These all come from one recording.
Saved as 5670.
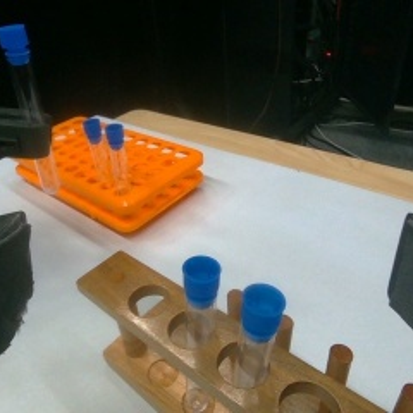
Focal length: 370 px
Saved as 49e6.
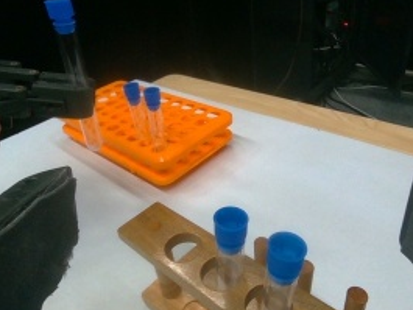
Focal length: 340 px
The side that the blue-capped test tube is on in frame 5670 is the left.
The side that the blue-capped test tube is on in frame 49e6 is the left.
